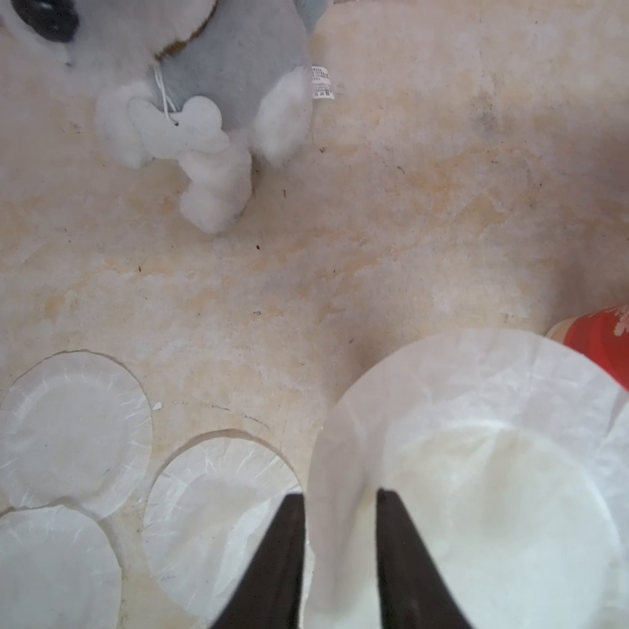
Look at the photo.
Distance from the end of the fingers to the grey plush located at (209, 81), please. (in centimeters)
Around 20.6 cm
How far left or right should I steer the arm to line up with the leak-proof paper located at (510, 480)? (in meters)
Right: 0.052 m
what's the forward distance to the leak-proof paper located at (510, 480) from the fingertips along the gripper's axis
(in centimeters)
Around 1.2 cm
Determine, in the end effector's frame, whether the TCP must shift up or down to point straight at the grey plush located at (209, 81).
Up
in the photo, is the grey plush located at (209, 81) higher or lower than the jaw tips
Higher
